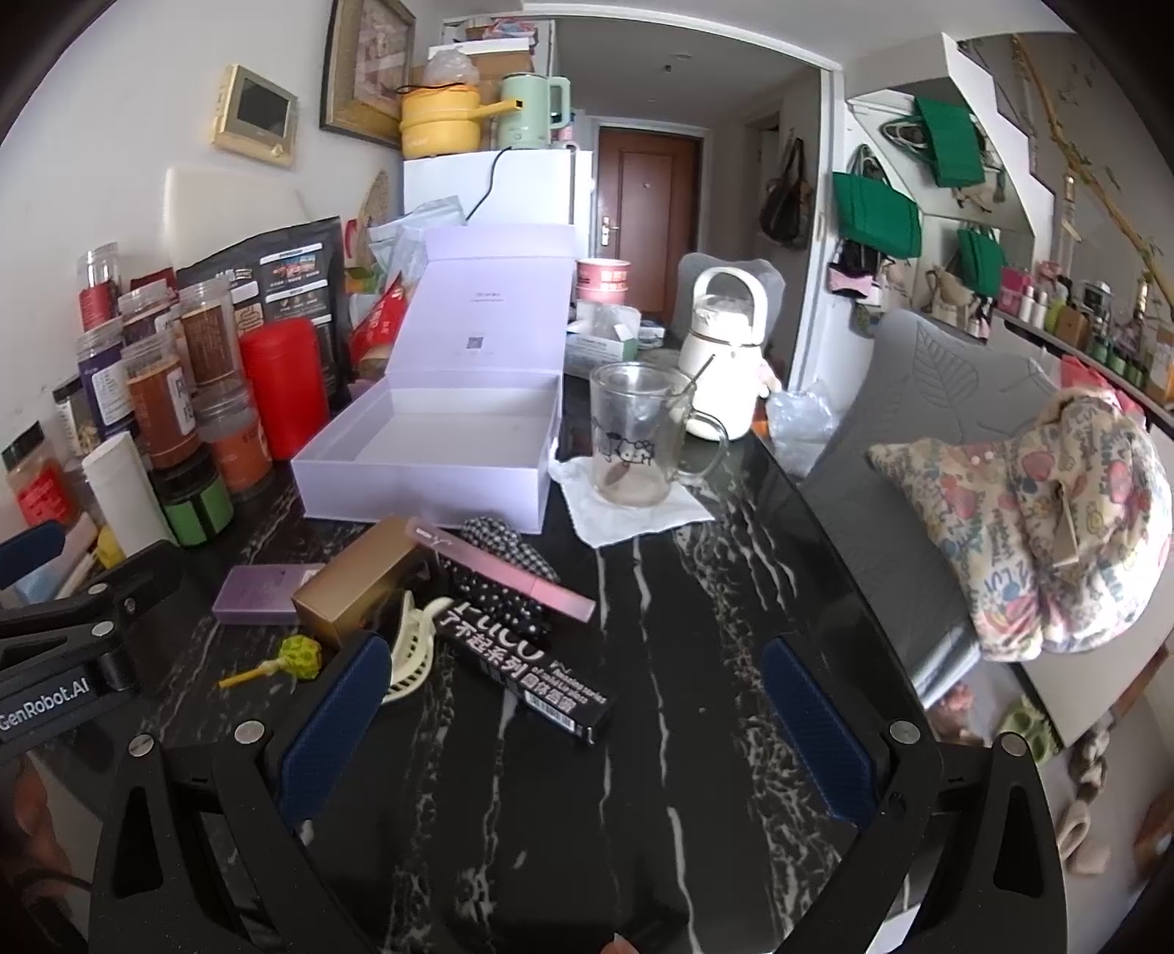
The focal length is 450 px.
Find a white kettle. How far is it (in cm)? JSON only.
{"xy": [723, 352], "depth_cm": 44.1}
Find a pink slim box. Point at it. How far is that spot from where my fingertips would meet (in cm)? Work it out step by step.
Where the fingertips would meet: pixel (580, 625), depth ≈ 12.9 cm
Pink slim box: pixel (513, 569), depth ≈ 28.0 cm
Forward = object depth - fingertip depth = 28.0 - 12.9 = 15.1 cm
Right of the fingertips ≈ -4.1 cm
Down from the fingertips ≈ 0.6 cm
Total distance = √(forward² + right² + down²) = √(15.1² + (-4.1)² + 0.6²) = 15.7 cm
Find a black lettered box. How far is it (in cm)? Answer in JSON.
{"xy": [529, 678], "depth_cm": 22.6}
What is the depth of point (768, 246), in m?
2.236
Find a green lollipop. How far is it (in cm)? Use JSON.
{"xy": [296, 657], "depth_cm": 21.7}
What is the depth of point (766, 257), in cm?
230.7
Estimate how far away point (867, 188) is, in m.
1.252
